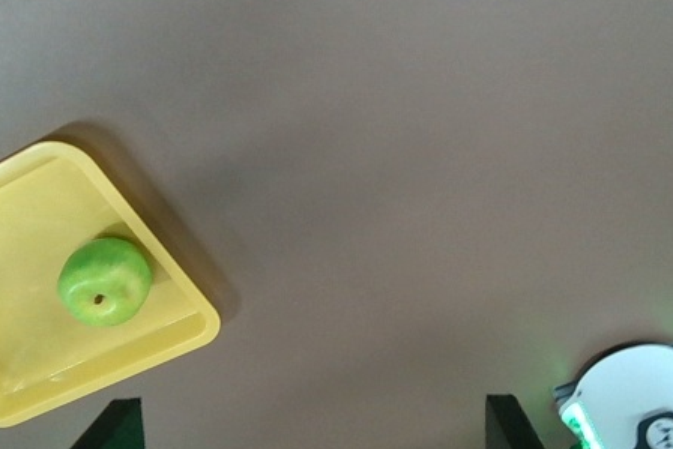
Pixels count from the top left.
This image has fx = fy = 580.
The green apple located at (x=104, y=283) measures 0.082 m across.
The green apple located at (x=104, y=283) has a depth from the camera of 0.518 m.
